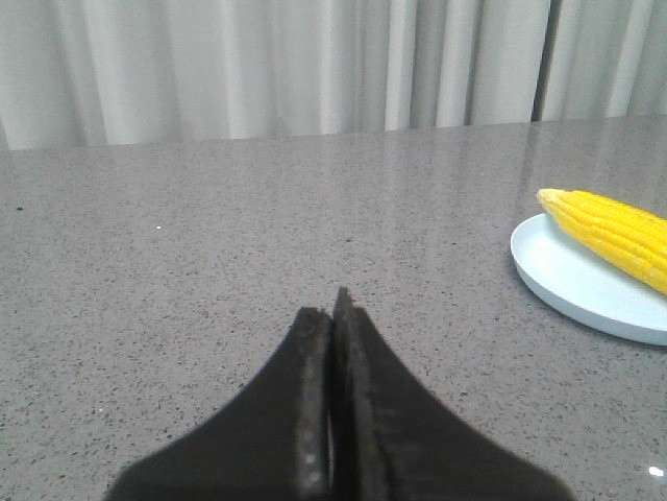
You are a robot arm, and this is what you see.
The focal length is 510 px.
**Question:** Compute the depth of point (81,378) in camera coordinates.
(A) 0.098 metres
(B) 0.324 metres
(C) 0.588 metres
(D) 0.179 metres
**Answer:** B

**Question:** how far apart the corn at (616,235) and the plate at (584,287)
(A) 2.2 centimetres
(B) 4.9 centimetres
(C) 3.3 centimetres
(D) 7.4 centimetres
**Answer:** B

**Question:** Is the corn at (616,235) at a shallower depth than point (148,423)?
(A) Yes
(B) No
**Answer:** B

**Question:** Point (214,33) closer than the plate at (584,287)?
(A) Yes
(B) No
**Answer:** B

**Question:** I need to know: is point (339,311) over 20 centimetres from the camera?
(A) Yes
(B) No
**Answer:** B

